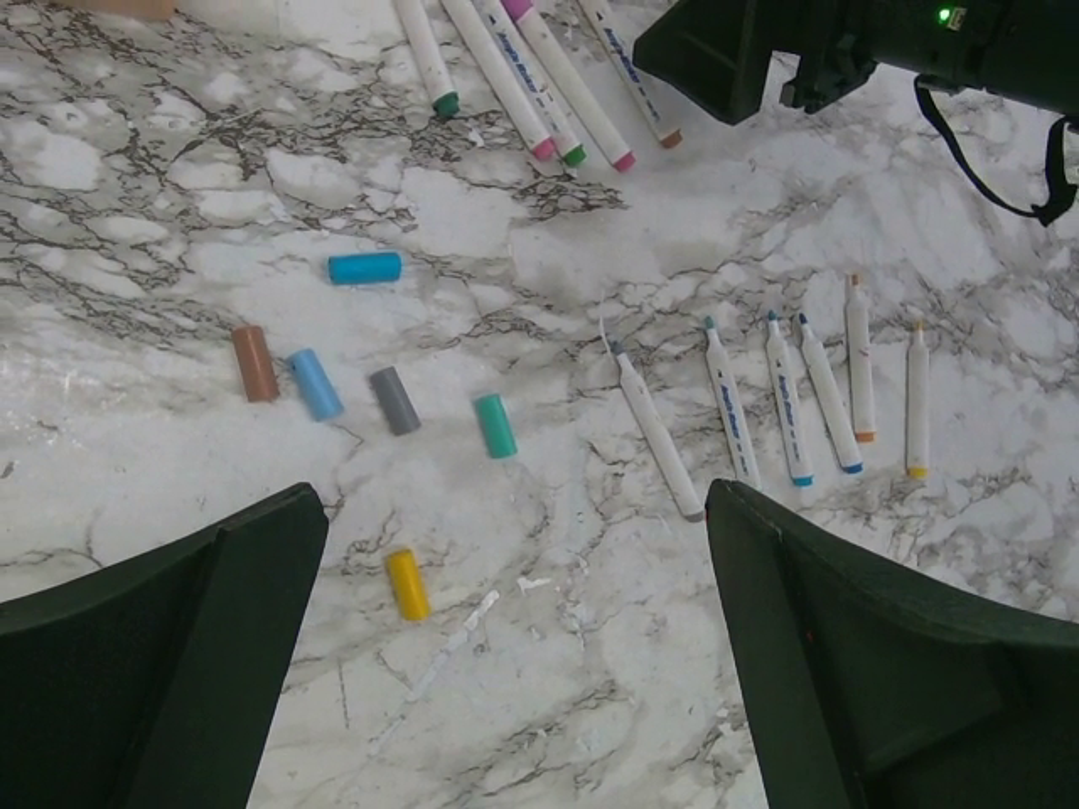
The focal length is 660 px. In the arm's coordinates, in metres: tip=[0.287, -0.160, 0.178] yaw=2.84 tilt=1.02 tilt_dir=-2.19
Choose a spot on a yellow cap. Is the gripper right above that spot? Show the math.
Yellow cap: pixel (402, 568)
Going straight down, the gripper lands at: (358, 477)
Error right in the picture ≈ 0.019 m
Error up in the picture ≈ -0.041 m
Picture right, in the arm's axes = (cos(yaw), sin(yaw)) = (cos(2.84), sin(2.84)) = (-0.955, 0.297)
Picture up, in the arm's axes = (-sin(yaw), cos(yaw)) = (-0.297, -0.955)
Move = error right × picture right + error up × picture up = 0.019 × (-0.955, 0.297) + (-0.041) × (-0.297, -0.955) = (-0.006, 0.045) m
Goal = tip + move = (0.287, -0.160) + (-0.006, 0.045) = (0.281, -0.115) m
Distance to move = √((-0.006)² + 0.045²) = 0.045 m
Lined up (within 0.02 m)? 0.045 ≥ 0.02, so no
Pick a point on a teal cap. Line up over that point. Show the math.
Teal cap: pixel (493, 417)
Going straight down, the gripper lands at: (358, 477)
Error right in the picture ≈ 0.062 m
Error up in the picture ≈ 0.028 m
Picture right, in the arm's axes = (cos(yaw), sin(yaw)) = (cos(2.84), sin(2.84)) = (-0.955, 0.297)
Picture up, in the arm's axes = (-sin(yaw), cos(yaw)) = (-0.297, -0.955)
Move = error right × picture right + error up × picture up = 0.062 × (-0.955, 0.297) + 0.028 × (-0.297, -0.955) = (-0.068, -0.008) m
Goal = tip + move = (0.287, -0.160) + (-0.068, -0.008) = (0.219, -0.168) m
Distance to move = √((-0.068)² + (-0.008)²) = 0.068 m
Lined up before moving (within 0.02 m)? 0.068 ≥ 0.02, so no
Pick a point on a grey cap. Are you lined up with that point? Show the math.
Grey cap: pixel (395, 403)
Going straight down, the gripper lands at: (358, 477)
Error right in the picture ≈ 0.014 m
Error up in the picture ≈ 0.033 m
Picture right, in the arm's axes = (cos(yaw), sin(yaw)) = (cos(2.84), sin(2.84)) = (-0.955, 0.297)
Picture up, in the arm's axes = (-sin(yaw), cos(yaw)) = (-0.297, -0.955)
Move = error right × picture right + error up × picture up = 0.014 × (-0.955, 0.297) + 0.033 × (-0.297, -0.955) = (-0.023, -0.027) m
Goal = tip + move = (0.287, -0.160) + (-0.023, -0.027) = (0.264, -0.187) m
Distance to move = √((-0.023)² + (-0.027)²) = 0.035 m
Lined up (within 0.02 m)? 0.035 ≥ 0.02, so no
